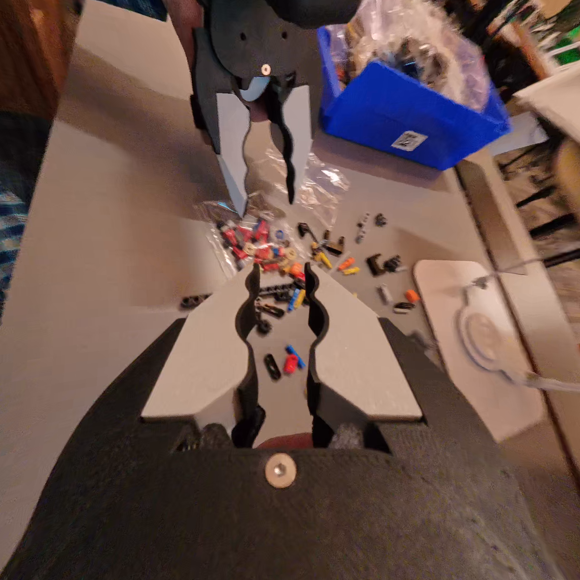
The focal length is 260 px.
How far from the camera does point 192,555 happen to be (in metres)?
0.039

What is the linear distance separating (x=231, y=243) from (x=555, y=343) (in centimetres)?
54.8

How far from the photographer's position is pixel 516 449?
316mm

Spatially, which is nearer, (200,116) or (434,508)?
(434,508)

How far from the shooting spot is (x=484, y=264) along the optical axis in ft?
1.423

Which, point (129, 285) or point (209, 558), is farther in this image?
point (129, 285)

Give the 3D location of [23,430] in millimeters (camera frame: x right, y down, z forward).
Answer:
(-157, 82, 148)

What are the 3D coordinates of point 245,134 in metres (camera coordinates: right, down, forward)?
(-0.036, -0.125, 0.208)

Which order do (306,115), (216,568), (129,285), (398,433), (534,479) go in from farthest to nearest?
1. (534,479)
2. (306,115)
3. (129,285)
4. (398,433)
5. (216,568)

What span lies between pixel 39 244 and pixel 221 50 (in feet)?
0.601

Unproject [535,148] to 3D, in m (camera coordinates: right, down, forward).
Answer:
(2.632, -1.524, 2.867)

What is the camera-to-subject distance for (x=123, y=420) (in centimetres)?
6.0

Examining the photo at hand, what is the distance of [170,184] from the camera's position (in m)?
0.243

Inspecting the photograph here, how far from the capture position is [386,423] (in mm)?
63

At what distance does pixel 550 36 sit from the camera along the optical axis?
5.001 ft

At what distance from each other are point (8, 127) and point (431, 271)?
503 millimetres

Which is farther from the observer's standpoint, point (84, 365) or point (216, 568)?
point (84, 365)

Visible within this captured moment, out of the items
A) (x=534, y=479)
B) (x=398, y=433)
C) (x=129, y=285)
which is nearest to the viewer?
(x=398, y=433)

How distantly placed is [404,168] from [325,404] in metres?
0.463

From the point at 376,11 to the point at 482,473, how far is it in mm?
493

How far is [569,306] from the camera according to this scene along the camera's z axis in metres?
2.291

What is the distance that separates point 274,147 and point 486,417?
1.338 feet

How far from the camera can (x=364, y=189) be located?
1.206ft
